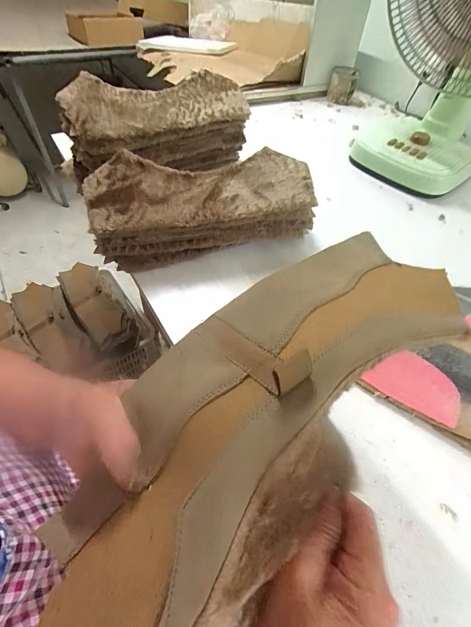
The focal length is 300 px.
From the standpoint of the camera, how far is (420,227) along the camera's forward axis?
2.099 feet

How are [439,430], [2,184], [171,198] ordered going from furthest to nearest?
[2,184] → [171,198] → [439,430]

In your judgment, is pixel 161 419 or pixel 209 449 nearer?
pixel 209 449

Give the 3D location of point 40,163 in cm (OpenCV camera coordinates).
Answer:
(-106.9, -81.9, 164.9)

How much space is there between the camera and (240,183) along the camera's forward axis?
48.6 centimetres

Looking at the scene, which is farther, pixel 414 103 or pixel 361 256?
pixel 414 103

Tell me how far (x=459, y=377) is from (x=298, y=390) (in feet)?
1.007

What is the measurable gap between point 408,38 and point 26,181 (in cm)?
176.7

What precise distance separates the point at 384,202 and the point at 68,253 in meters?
1.419

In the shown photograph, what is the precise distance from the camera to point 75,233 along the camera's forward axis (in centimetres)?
155.0

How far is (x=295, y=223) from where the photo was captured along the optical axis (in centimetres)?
51.5

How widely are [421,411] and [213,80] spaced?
0.679 m

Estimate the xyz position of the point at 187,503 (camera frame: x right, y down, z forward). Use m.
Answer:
(-0.024, 0.092, 0.145)

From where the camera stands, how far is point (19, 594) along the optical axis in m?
0.165

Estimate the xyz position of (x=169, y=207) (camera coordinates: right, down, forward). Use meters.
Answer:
(-0.097, -0.154, 0.445)

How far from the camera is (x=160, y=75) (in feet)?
3.640

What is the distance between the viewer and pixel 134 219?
0.423 meters

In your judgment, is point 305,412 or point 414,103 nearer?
point 305,412

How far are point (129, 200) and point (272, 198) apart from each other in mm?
213

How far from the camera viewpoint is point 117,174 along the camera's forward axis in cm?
43.2

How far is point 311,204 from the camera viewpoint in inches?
19.29

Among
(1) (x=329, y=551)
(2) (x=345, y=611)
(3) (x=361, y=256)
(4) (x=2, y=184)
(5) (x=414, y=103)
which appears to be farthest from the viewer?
(4) (x=2, y=184)

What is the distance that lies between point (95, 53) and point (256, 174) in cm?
141.1
